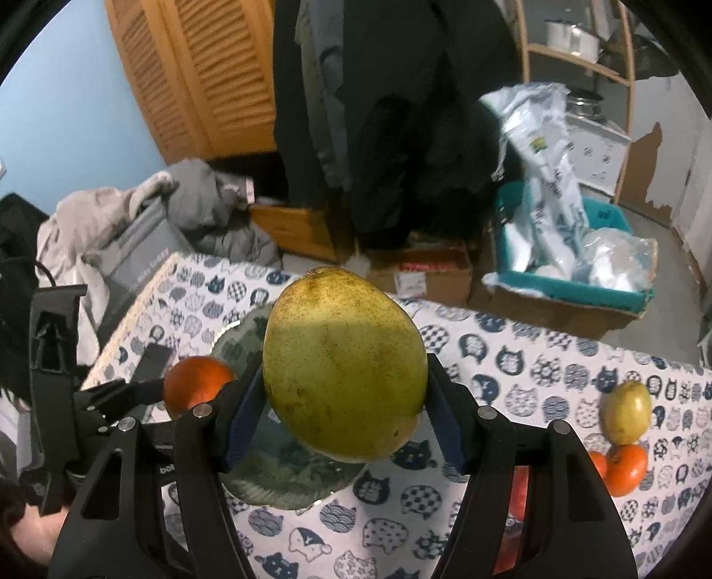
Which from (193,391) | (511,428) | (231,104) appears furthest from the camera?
(231,104)

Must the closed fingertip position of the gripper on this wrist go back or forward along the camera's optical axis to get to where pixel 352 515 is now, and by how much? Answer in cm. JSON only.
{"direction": "forward", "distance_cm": 6.7}

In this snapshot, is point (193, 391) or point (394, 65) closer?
point (193, 391)

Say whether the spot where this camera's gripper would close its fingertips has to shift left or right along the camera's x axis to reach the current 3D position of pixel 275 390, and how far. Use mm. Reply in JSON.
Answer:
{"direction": "left", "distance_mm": 26}

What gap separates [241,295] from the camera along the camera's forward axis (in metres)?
0.419

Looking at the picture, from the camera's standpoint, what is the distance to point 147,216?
459mm

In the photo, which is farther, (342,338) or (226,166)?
(226,166)

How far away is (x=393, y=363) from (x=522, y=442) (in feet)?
0.170

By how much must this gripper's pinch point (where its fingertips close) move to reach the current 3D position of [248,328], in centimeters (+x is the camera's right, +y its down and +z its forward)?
(-13.8, 2.2, 24.5)

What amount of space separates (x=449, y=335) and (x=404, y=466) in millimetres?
150

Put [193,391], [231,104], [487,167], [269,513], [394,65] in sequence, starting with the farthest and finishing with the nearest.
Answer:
[231,104], [487,167], [394,65], [269,513], [193,391]

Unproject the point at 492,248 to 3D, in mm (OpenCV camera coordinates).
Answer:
(273, -72, 451)

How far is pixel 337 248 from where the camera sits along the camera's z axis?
0.874m

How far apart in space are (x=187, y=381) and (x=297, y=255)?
866 mm

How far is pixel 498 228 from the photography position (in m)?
0.441

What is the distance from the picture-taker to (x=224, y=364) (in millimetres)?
197

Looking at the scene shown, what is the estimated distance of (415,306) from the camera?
334 millimetres

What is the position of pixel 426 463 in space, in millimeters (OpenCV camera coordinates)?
(78, 166, 213)

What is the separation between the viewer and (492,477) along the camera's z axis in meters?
0.048

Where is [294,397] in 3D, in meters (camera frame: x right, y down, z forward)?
(-0.017, 0.037, 0.086)

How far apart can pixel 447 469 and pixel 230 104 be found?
34.36 inches

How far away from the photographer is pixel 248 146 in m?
0.682

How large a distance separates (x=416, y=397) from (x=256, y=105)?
28.74 inches

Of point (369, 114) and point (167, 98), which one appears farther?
point (167, 98)

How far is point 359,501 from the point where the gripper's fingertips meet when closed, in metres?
0.184

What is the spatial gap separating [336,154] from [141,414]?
1.856 ft

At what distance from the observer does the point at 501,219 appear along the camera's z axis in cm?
43.3
